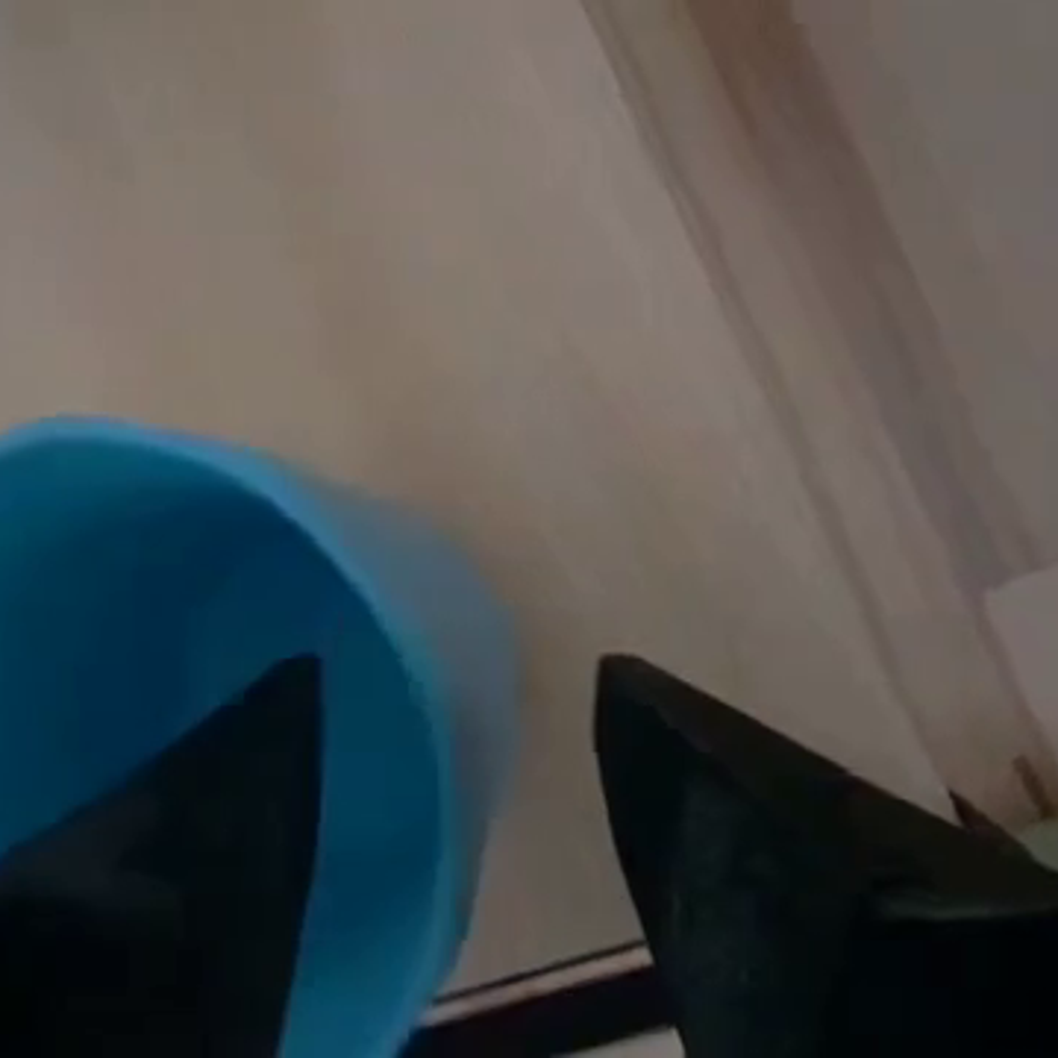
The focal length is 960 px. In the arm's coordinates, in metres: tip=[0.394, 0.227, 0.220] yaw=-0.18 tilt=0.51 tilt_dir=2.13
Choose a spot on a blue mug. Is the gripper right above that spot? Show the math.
Blue mug: pixel (74, 589)
Going straight down, the gripper lands at: (479, 704)
Offset right in the picture: about -0.078 m
Offset up in the picture: about 0.011 m
Picture right, in the arm's axes = (cos(yaw), sin(yaw)) = (cos(-0.18), sin(-0.18)) = (0.984, -0.179)
Picture up, in the arm's axes = (-sin(yaw), cos(yaw)) = (0.179, 0.984)
Move = offset right * picture right + offset up * picture up = -0.078 * (0.984, -0.179) + 0.011 * (0.179, 0.984) = (-0.075, 0.025) m
New position = tip + move = (0.394, 0.227) + (-0.075, 0.025) = (0.319, 0.252) m
Length of the move = sqrt((-0.075)^2 + 0.025^2) = 0.079 m
Lined up (within 0.02 m)? 0.079 >= 0.02, so no
